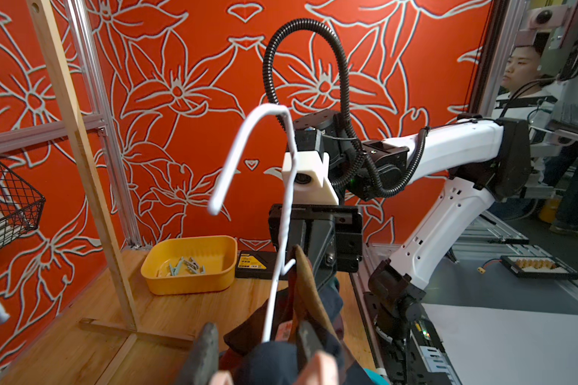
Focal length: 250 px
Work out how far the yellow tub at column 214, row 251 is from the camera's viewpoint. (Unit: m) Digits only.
0.772
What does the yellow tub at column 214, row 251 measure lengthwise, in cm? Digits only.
25.1
